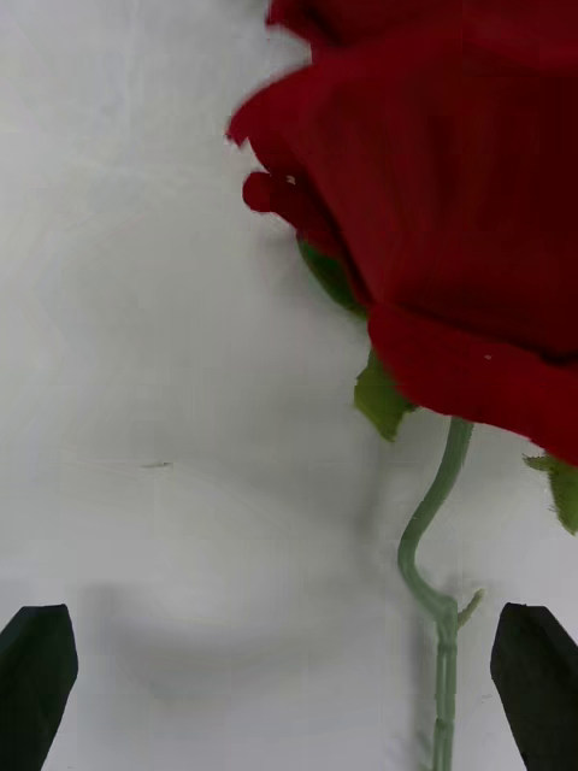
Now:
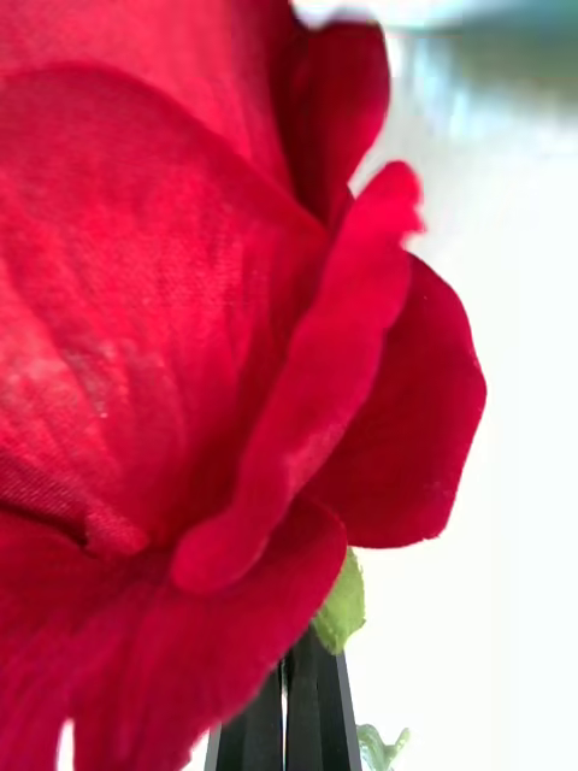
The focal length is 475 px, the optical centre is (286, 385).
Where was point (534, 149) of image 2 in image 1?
out of view
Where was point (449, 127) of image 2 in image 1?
out of view
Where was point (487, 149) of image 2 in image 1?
out of view
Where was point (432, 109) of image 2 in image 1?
out of view
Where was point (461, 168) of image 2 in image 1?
out of view
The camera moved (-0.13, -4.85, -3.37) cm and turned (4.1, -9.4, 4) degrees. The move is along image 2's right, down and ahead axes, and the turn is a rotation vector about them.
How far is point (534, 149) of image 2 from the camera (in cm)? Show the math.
Same point in image 1: out of view, so can't triangulate
Depth by eye ≈ 11.8 cm
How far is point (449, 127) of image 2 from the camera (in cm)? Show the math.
Same point in image 1: out of view, so can't triangulate
Depth by eye ≈ 11.9 cm
